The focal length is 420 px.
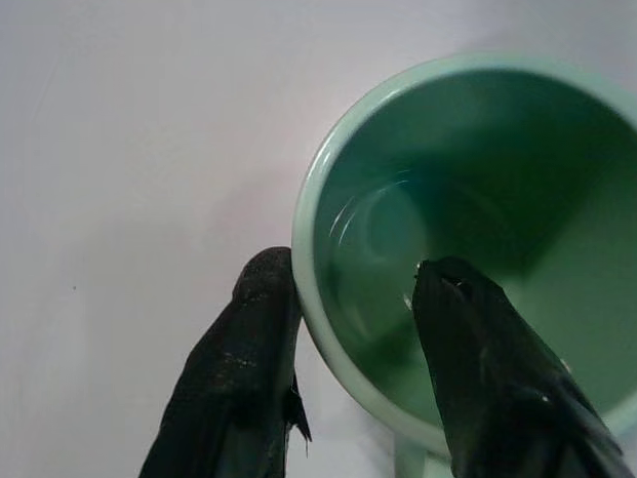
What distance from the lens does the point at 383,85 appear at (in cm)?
8.9

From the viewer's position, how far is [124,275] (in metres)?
0.224

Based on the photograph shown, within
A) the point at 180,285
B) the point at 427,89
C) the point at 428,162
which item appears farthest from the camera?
the point at 180,285

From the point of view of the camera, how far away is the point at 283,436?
0.070 meters

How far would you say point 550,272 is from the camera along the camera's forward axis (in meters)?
0.131

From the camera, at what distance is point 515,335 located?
6.6 cm

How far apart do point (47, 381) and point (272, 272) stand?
0.213m

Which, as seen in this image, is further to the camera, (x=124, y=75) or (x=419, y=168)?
(x=124, y=75)

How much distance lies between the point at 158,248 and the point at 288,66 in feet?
0.391

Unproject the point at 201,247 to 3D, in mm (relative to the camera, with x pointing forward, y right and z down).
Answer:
(214, -60, 4)

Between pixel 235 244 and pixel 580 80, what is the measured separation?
161 millimetres

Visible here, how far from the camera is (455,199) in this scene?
0.466ft

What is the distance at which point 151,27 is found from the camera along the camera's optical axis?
0.828ft

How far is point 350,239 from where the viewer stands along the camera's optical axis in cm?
14.5

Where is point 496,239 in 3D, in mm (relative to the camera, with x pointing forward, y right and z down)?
(141, 61, 0)

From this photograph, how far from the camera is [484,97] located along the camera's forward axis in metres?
0.093

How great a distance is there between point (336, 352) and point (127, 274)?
175 mm

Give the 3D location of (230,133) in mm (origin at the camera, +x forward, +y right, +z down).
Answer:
(224, -47, -56)

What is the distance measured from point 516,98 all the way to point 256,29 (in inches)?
7.19

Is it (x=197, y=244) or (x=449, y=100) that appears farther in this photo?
(x=197, y=244)

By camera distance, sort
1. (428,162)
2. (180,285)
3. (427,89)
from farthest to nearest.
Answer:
(180,285) > (428,162) > (427,89)

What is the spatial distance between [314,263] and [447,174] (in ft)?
0.234

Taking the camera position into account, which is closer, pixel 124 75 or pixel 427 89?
pixel 427 89
